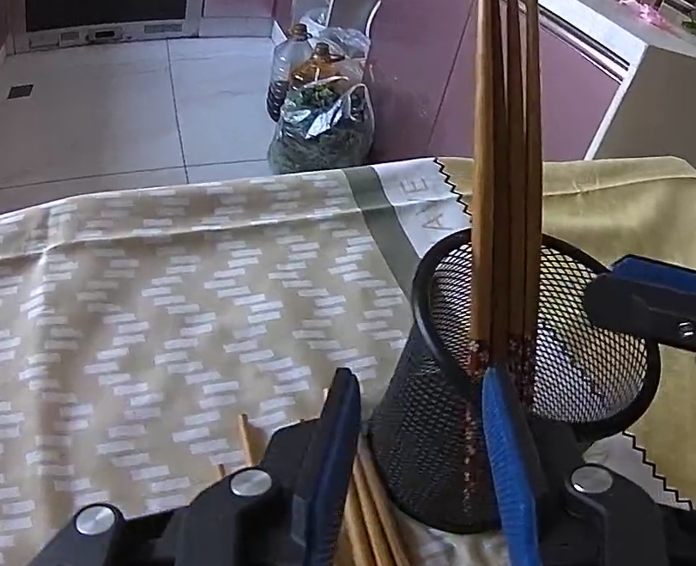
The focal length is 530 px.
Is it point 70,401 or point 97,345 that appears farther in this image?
point 97,345

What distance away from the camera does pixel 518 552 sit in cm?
7.1

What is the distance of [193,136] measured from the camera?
1.64 m

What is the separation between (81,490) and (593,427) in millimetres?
191

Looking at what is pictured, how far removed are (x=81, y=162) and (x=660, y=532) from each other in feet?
5.56

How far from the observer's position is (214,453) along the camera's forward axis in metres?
0.21

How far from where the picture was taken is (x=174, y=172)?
150.1 centimetres

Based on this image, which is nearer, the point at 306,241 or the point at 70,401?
the point at 70,401

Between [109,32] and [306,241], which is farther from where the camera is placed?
[109,32]

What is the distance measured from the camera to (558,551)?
6.4 centimetres

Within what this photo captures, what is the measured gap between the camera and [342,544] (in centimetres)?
19.1

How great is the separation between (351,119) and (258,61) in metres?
1.02

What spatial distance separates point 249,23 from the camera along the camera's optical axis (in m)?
2.22

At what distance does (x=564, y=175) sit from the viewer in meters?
0.42

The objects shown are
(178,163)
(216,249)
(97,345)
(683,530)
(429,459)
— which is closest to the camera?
(683,530)

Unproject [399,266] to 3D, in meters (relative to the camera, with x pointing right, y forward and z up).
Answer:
(0.030, 0.309, 0.010)

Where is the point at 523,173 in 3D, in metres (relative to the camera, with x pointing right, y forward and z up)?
(0.061, 0.176, 0.038)

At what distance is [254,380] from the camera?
23.9 centimetres

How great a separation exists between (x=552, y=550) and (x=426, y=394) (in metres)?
0.10

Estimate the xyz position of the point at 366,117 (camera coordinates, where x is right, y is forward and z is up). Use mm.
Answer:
(42, 1347, 435)

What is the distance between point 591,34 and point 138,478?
0.78m

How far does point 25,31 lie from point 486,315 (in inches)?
96.55

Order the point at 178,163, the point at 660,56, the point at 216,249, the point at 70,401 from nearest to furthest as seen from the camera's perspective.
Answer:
the point at 70,401 < the point at 216,249 < the point at 660,56 < the point at 178,163
